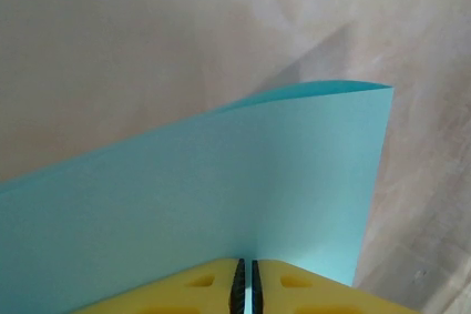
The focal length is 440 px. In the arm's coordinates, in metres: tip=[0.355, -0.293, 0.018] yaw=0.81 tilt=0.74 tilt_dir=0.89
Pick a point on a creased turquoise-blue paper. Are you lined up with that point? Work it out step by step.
Creased turquoise-blue paper: pixel (266, 176)
Going straight down, the gripper lands at: (239, 273)
Gap right in the picture ≈ 0.006 m
Gap up in the picture ≈ 0.023 m
Picture right, in the arm's axes = (cos(yaw), sin(yaw)) = (cos(0.81), sin(0.81)) = (0.689, 0.724)
Picture up, in the arm's axes = (-sin(yaw), cos(yaw)) = (-0.724, 0.689)
Move = gap right × picture right + gap up × picture up = 0.006 × (0.689, 0.724) + 0.023 × (-0.724, 0.689) = (-0.013, 0.020) m
New position = tip + move = (0.355, -0.293) + (-0.013, 0.020) = (0.342, -0.273) m
Length of the move = √((-0.013)² + 0.020²) = 0.024 m
Lined up (within 0.02 m)? 0.024 ≥ 0.02, so no
